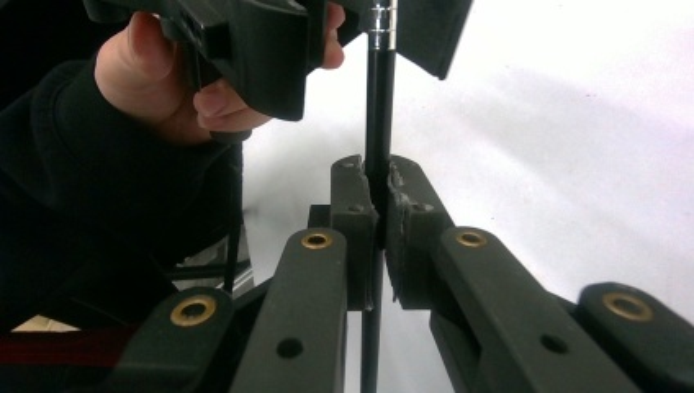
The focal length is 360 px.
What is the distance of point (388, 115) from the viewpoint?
94 mm

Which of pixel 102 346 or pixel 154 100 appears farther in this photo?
pixel 102 346

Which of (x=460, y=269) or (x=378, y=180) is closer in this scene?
(x=460, y=269)

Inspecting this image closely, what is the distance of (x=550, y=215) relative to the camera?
17.3 cm

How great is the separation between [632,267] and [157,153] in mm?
256

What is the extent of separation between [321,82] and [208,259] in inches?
45.15

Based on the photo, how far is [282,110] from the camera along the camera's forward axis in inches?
2.78

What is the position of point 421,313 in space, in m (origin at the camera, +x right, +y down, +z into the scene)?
(0.037, 0.058, 0.177)

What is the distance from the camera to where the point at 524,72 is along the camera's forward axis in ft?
0.808

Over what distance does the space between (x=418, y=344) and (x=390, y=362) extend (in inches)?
0.63

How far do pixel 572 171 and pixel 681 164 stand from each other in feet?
0.134

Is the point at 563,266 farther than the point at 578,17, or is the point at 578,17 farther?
the point at 578,17

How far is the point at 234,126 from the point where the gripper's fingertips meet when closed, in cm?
10.4

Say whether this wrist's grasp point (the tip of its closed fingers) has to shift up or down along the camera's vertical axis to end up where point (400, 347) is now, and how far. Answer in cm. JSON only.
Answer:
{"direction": "down", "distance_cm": 6.7}

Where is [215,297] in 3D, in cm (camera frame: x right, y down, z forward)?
(-2.2, 1.7, 6.1)

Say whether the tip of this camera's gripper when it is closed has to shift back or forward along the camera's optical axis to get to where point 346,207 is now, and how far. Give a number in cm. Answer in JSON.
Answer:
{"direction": "back", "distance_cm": 2.9}

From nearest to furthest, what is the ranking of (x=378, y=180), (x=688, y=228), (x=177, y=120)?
(x=378, y=180)
(x=688, y=228)
(x=177, y=120)

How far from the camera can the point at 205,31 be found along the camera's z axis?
7.4 cm

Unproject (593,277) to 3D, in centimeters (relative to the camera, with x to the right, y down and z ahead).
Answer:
(10.2, 3.4, 14.6)

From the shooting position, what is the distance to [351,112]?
34.1cm

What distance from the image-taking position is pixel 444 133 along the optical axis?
252 mm

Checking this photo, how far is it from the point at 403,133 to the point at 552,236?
0.141m

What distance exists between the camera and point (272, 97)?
0.070m

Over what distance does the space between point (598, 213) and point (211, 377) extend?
0.573 ft

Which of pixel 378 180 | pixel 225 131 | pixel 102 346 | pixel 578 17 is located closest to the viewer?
pixel 378 180

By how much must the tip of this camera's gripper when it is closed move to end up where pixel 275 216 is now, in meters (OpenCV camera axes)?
(-0.068, 0.011, 0.187)

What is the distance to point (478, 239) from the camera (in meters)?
0.072
